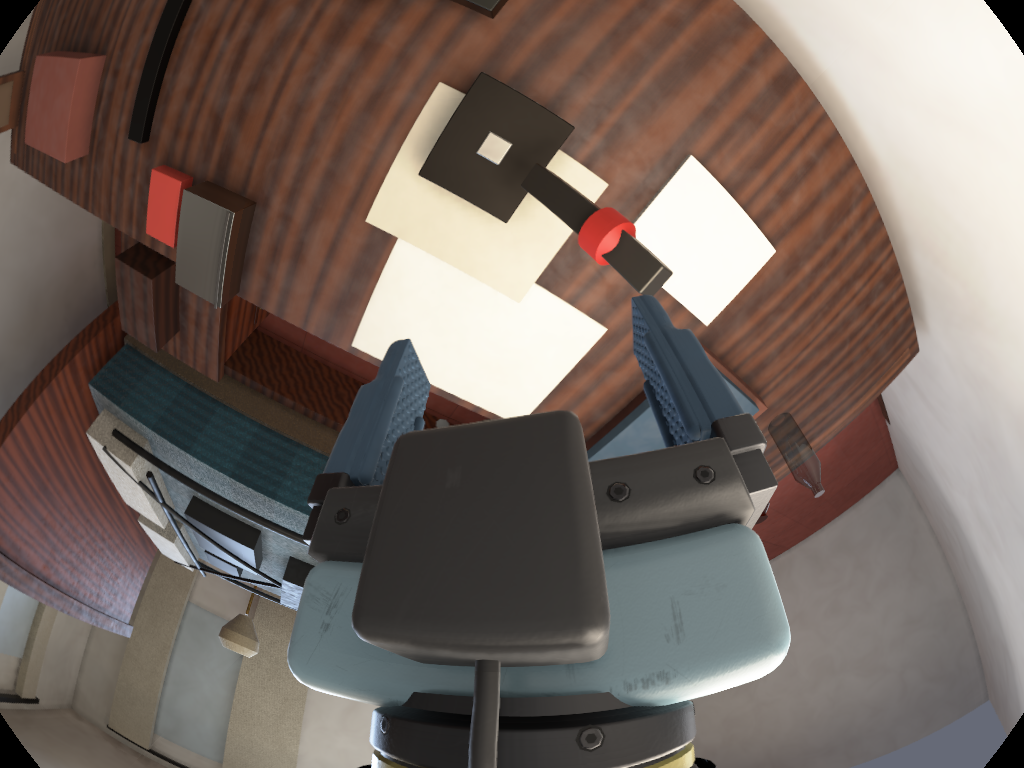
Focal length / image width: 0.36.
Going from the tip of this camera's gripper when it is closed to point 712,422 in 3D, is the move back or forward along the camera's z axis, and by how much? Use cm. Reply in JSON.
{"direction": "back", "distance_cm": 7.3}

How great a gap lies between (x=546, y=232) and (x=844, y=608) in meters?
4.79

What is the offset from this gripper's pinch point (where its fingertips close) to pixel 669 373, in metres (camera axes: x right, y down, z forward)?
(0.042, 0.015, -0.054)

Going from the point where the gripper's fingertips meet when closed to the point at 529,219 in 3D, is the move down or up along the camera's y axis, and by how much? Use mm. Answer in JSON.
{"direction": "up", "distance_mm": 204}

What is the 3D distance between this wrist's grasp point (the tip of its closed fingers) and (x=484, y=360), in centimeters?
46.1

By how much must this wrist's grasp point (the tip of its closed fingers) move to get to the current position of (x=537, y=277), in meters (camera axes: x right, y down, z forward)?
(0.032, -0.137, 0.358)

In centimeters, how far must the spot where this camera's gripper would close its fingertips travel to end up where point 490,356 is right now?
45.5

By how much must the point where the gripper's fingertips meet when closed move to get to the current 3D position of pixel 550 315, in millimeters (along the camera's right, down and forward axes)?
(54, -88, 401)

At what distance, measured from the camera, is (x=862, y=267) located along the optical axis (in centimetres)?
45.5

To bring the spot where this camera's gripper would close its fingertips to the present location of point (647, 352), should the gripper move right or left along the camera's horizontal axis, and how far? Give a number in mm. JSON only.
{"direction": "right", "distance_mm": 45}

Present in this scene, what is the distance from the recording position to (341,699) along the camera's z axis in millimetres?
2572

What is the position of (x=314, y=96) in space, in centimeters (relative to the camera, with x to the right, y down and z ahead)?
(-26.6, -38.7, 33.5)

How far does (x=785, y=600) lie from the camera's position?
2968mm

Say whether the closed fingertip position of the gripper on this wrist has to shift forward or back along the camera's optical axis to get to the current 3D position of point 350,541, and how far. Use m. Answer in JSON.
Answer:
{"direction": "back", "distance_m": 0.088}

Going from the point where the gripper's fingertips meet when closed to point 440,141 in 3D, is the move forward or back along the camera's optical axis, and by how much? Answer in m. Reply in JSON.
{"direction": "forward", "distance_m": 0.179}

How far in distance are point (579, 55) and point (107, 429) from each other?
70.72 inches

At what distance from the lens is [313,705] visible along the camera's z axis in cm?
235.4

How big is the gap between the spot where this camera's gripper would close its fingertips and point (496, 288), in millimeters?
390

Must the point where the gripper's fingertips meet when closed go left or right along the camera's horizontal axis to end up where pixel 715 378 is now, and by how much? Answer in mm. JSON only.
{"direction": "right", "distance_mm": 54}

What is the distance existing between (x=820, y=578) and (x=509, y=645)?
4.96 m
